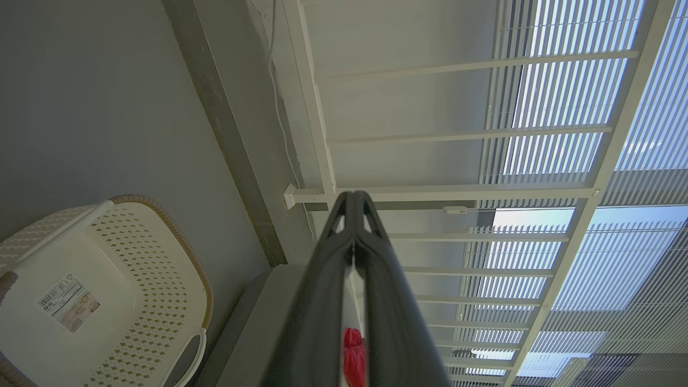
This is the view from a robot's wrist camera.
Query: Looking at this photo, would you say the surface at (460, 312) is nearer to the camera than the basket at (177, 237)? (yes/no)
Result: no
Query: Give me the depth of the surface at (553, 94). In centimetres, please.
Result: approx. 73.9 centimetres
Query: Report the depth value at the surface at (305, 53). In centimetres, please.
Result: approx. 67.8 centimetres
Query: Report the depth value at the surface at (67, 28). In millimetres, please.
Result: approx. 366 millimetres
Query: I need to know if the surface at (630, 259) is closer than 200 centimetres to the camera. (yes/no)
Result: yes
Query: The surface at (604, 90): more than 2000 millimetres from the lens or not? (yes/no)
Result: no
